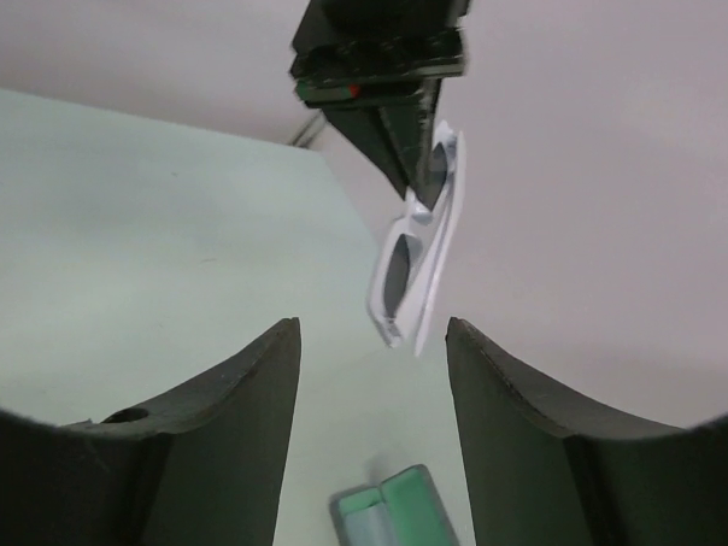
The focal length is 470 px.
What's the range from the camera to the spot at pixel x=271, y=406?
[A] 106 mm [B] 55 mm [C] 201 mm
[A]
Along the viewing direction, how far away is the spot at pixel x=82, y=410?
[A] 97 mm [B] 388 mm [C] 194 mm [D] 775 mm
[B]
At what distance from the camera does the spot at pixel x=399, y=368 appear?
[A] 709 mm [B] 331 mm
[A]
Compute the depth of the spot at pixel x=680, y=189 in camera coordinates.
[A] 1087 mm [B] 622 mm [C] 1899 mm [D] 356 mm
[B]
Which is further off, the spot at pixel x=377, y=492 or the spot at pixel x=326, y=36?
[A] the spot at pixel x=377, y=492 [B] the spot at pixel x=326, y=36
[A]
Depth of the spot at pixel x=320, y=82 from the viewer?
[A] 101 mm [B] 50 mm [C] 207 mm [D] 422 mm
[C]
